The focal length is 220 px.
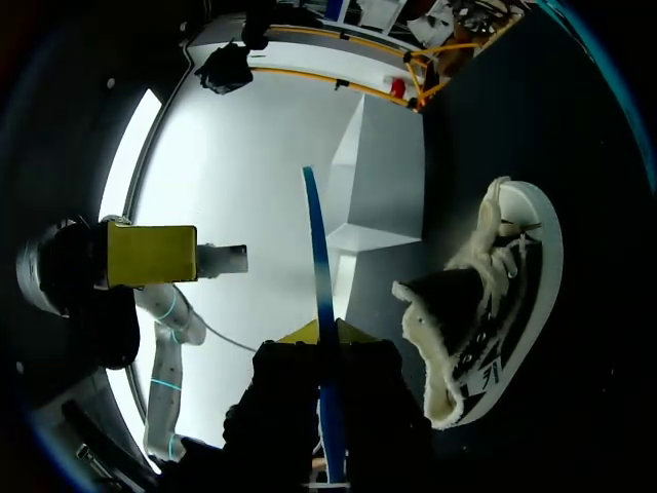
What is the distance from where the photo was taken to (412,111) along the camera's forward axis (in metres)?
0.386

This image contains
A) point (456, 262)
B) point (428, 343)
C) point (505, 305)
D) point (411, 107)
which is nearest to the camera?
point (505, 305)

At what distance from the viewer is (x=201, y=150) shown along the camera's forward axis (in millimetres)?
1452

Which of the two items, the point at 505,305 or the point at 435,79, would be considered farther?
the point at 435,79

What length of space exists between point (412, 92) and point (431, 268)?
2.243 m

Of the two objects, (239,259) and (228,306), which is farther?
(228,306)

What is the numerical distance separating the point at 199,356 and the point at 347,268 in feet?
4.643

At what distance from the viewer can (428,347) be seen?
0.177 m

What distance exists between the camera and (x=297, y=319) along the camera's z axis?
5.094 feet

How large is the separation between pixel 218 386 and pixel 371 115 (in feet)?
6.756

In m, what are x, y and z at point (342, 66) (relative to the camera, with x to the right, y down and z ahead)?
(0.137, -1.695, 1.565)

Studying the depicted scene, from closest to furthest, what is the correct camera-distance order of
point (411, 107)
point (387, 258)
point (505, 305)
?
point (505, 305)
point (387, 258)
point (411, 107)

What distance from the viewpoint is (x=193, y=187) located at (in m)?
1.439

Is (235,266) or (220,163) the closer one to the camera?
(235,266)

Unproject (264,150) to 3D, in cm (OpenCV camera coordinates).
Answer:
(-49.9, -72.5, 153.6)

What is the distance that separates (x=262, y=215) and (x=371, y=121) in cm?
129.2

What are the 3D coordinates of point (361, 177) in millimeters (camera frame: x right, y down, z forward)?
(56, -110, 348)

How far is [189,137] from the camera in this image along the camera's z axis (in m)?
1.435

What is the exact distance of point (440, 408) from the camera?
0.162 metres

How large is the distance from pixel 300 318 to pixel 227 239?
2.634 feet

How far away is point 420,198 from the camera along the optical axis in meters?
0.366

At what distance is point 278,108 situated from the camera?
156.3 centimetres

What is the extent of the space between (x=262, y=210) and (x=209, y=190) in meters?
0.463
